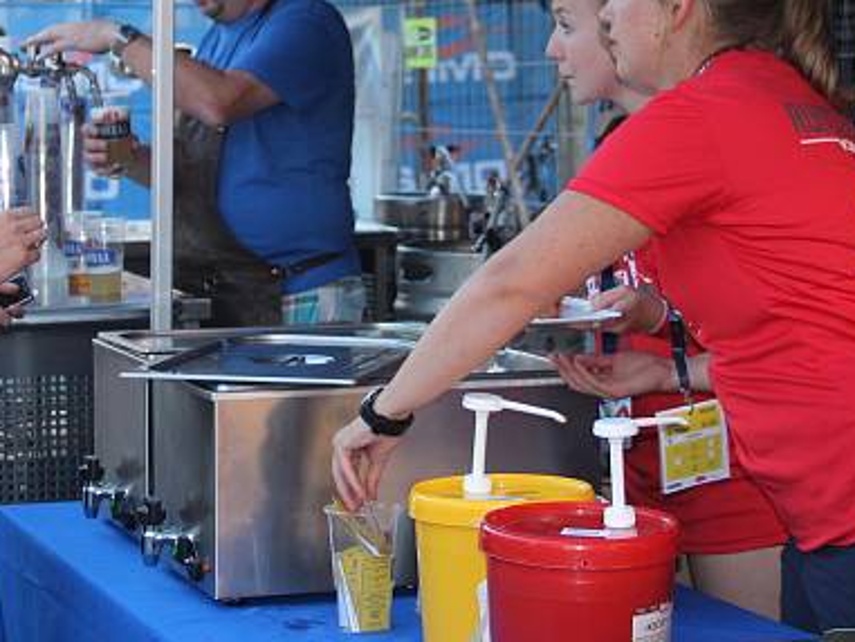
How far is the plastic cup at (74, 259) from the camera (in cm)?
386.1
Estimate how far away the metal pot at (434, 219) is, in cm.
552.0
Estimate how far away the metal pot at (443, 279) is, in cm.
518.8
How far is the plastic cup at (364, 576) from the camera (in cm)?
211.3
